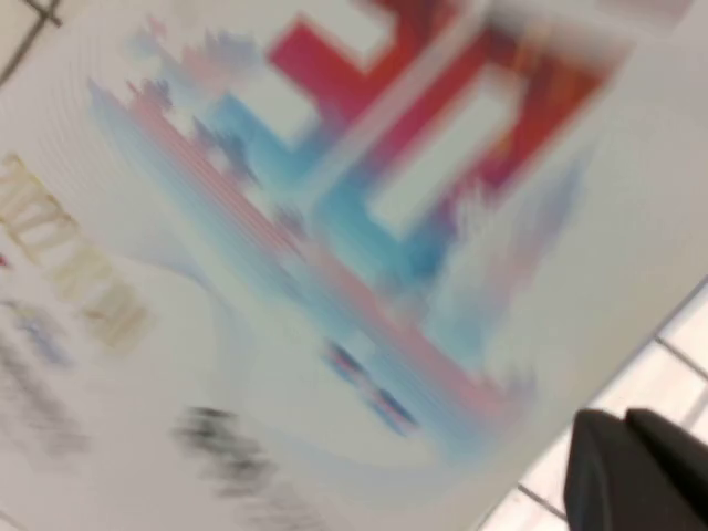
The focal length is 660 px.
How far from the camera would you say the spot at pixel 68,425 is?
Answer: 9.6 inches
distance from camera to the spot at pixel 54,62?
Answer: 9.2 inches
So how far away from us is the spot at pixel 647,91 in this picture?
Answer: 10.1 inches
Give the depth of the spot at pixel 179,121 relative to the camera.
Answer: 9.4 inches
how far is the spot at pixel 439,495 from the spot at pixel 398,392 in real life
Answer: 1.7 inches
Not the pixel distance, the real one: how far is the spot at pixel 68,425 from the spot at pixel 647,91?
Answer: 9.9 inches
